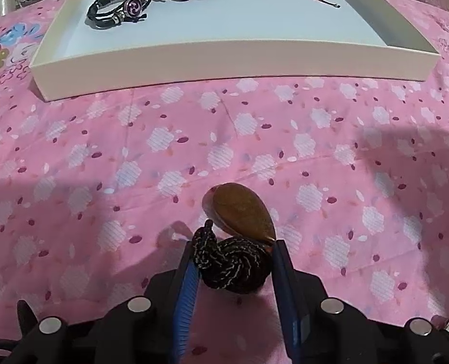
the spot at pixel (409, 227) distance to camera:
0.145 meters
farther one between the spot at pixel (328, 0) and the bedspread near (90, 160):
the spot at pixel (328, 0)
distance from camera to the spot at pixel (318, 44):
0.181 meters
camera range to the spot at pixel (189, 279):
0.098 meters
